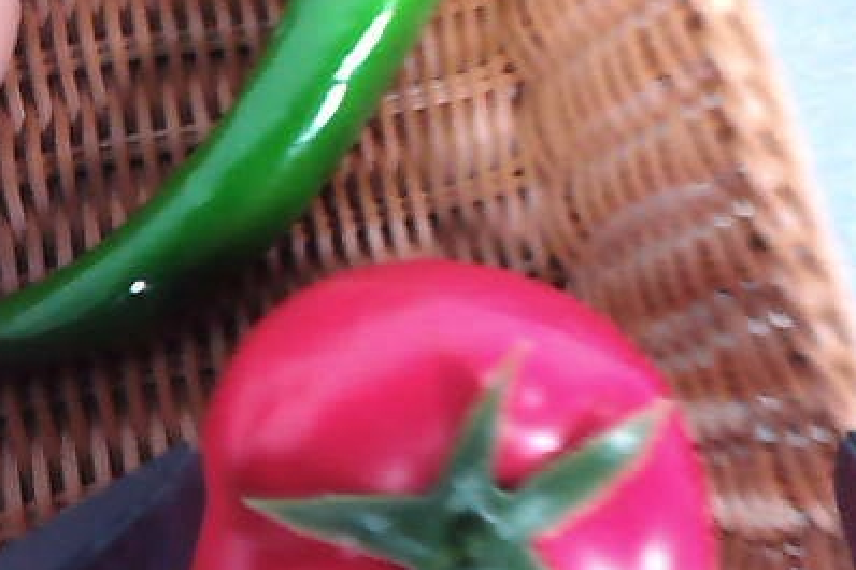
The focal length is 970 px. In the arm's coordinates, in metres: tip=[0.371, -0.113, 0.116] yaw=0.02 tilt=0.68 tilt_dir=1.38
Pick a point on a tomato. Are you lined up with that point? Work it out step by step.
Tomato: pixel (459, 504)
Going straight down, the gripper lands at: (519, 470)
Error right in the image: about -0.008 m
Error up in the image: about -0.005 m
Image right, in the arm's axes = (cos(yaw), sin(yaw)) = (cos(0.02), sin(0.02)) = (1.000, 0.020)
Image up, in the arm's axes = (-sin(yaw), cos(yaw)) = (-0.020, 1.000)
Move = error right * image right + error up * image up = -0.008 * (1.000, 0.020) + (-0.005) * (-0.020, 1.000) = (-0.008, -0.005) m
New position = tip + move = (0.371, -0.113) + (-0.008, -0.005) = (0.363, -0.118) m
Distance to move = sqrt((-0.008)^2 + (-0.005)^2) = 0.009 m
Lined up (within 0.02 m)? 0.009 < 0.02, so yes
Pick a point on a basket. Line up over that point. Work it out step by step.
Basket: pixel (680, 125)
Going straight down, the gripper lands at: (519, 470)
Error right in the image: about 0.034 m
Error up in the image: about 0.064 m
Image right, in the arm's axes = (cos(yaw), sin(yaw)) = (cos(0.02), sin(0.02)) = (1.000, 0.020)
Image up, in the arm's axes = (-sin(yaw), cos(yaw)) = (-0.020, 1.000)
Move = error right * image right + error up * image up = 0.034 * (1.000, 0.020) + 0.064 * (-0.020, 1.000) = (0.033, 0.065) m
New position = tip + move = (0.371, -0.113) + (0.033, 0.065) = (0.404, -0.048) m
Distance to move = sqrt(0.033^2 + 0.065^2) = 0.073 m
Lined up to begin with (within 0.02 m)? 0.073 >= 0.02, so no
